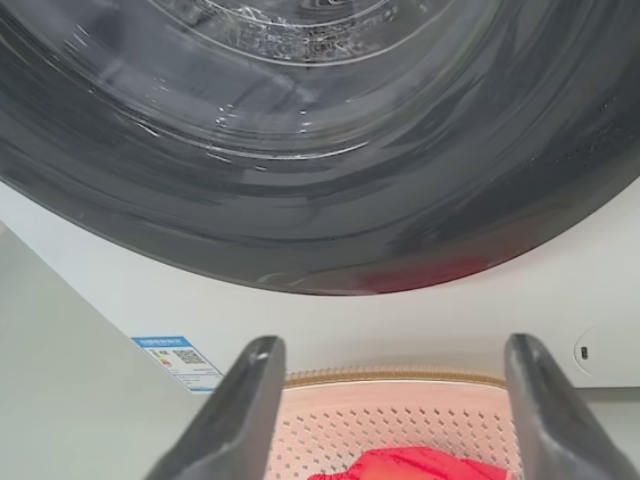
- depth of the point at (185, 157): 39 cm.
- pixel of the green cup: No green cup in this image.
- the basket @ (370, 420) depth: 46 cm.
